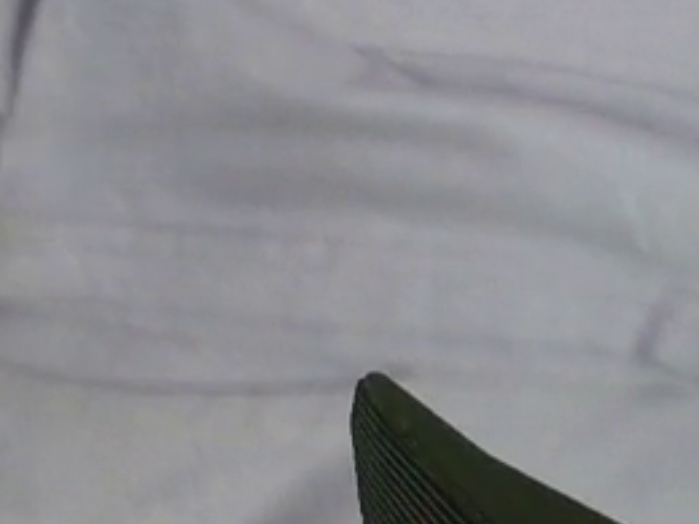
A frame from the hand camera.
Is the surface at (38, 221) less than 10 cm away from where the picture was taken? no
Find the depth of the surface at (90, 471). approximately 24.9 cm
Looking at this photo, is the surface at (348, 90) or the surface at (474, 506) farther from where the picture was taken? the surface at (348, 90)
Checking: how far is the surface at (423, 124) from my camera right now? approximately 25.8 cm
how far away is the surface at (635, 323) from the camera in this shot approximately 28.9 cm
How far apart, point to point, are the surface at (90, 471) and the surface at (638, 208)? approximately 15.2 cm
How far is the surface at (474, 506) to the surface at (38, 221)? approximately 16.2 cm
